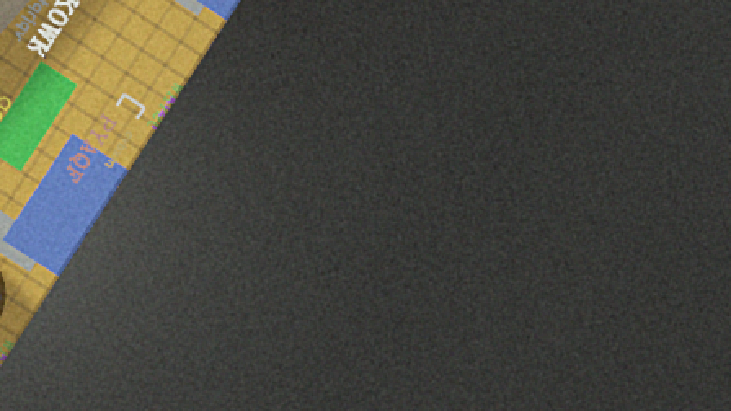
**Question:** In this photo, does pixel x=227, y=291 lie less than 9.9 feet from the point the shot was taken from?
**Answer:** yes

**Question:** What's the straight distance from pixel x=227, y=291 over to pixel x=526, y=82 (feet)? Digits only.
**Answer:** 1.2

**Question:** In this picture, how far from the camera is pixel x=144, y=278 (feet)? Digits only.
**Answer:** 6.2

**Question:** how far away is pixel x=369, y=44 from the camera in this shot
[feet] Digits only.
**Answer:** 6.3

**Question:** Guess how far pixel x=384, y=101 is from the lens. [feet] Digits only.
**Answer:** 6.3

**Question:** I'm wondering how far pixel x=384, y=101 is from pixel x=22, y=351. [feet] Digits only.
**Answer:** 1.4

